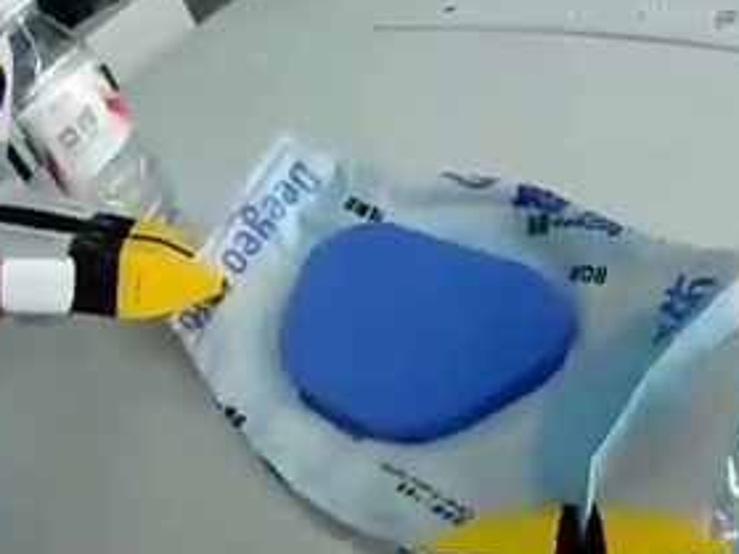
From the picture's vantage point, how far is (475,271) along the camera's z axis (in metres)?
0.179

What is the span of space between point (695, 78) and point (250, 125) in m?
0.279

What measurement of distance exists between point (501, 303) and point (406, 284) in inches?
1.44

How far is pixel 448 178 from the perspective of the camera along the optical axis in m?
0.215

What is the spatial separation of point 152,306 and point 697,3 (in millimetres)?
329

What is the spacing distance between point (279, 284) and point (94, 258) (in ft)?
0.256

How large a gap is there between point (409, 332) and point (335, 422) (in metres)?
0.037

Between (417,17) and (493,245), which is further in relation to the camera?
(417,17)

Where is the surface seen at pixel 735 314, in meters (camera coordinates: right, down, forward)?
(0.090, 0.010, 0.117)

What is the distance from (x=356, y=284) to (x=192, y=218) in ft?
0.522

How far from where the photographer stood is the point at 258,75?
43.9 cm

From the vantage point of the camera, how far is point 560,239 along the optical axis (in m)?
0.170

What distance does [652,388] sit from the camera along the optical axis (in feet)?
0.386

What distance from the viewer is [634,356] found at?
0.131 m

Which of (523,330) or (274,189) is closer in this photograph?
(523,330)

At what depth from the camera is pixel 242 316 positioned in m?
0.221

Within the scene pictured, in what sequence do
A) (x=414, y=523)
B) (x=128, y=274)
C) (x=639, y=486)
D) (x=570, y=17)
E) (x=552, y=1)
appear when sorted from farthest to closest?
(x=552, y=1) → (x=570, y=17) → (x=128, y=274) → (x=414, y=523) → (x=639, y=486)

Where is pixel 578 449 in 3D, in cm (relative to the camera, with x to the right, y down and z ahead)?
(4.9, 4.3, 12.6)

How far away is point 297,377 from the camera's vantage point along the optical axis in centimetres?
18.5

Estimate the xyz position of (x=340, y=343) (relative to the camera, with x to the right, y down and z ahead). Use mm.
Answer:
(-10, 22, 186)

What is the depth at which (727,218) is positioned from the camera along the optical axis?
160 mm

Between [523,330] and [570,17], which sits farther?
[570,17]

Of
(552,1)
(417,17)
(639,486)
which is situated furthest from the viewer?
(417,17)
